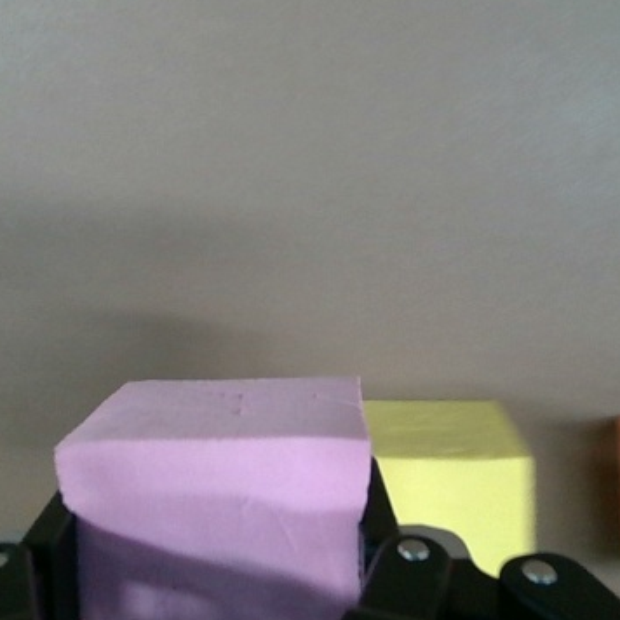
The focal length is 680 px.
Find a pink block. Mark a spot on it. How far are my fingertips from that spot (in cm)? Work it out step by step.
Where the fingertips would meet: pixel (226, 486), depth ~ 16.4 cm
Pink block: pixel (218, 491), depth ~ 12.3 cm
Ahead = object depth - fingertip depth = 12.3 - 16.4 = -4.1 cm
Right of the fingertips ~ 0.1 cm
Down from the fingertips ~ -1.4 cm
Total distance = sqrt(ahead**2 + right**2 + down**2) = sqrt((-4.1)**2 + 0.1**2 + (-1.4)**2) = 4.3 cm
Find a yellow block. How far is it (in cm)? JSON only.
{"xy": [453, 457], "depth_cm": 22.6}
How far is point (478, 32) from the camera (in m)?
0.266
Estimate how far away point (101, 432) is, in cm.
12.9
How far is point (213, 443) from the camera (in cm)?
12.3
